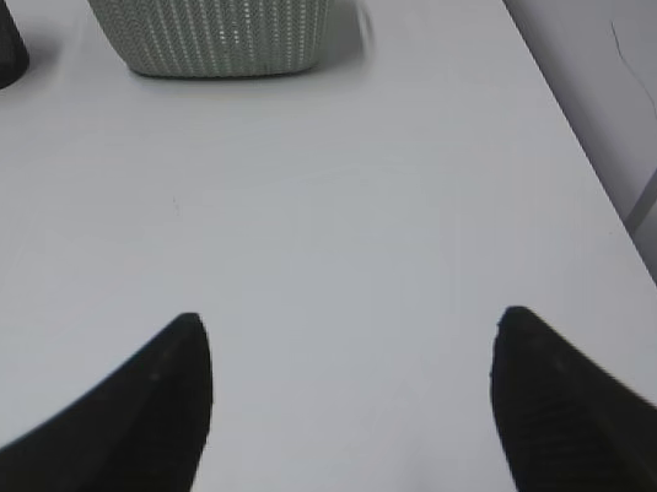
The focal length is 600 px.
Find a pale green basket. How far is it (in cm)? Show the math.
Location: (214, 16)
Edge pixels: (97, 19), (328, 19)
Size in the image = 328 - 97 = 231 px
Actual size ≈ 17.6 cm
Distance = focal length * actual size / size in the image = 600 * 17.6 / 231 = 45.7 cm
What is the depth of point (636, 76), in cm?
42.4
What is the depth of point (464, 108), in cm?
49.5
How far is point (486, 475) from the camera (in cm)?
31.9
